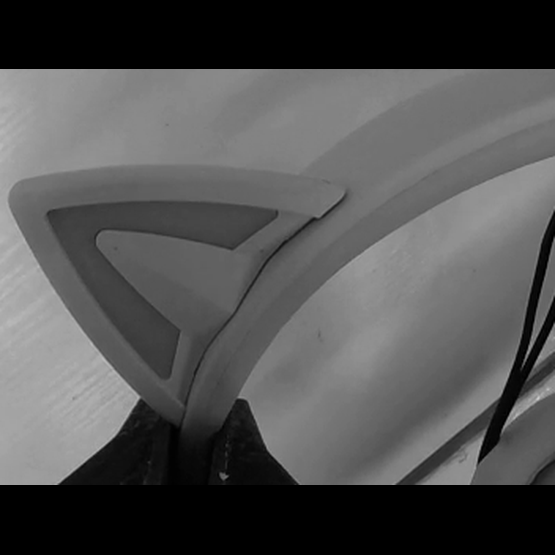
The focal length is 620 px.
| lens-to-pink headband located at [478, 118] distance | 10.0 cm |
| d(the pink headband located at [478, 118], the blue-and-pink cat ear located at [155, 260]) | 5.6 cm |
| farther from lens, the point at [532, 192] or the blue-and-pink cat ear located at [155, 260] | The point at [532, 192] |
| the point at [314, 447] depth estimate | 31.6 cm |
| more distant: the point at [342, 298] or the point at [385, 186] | The point at [342, 298] |
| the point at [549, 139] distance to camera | 9.9 cm |
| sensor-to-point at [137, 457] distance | 9.6 cm |
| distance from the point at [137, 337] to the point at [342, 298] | 19.5 cm |
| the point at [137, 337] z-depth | 11.0 cm |
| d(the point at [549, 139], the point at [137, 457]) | 8.1 cm |
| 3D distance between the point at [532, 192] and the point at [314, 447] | 16.7 cm |
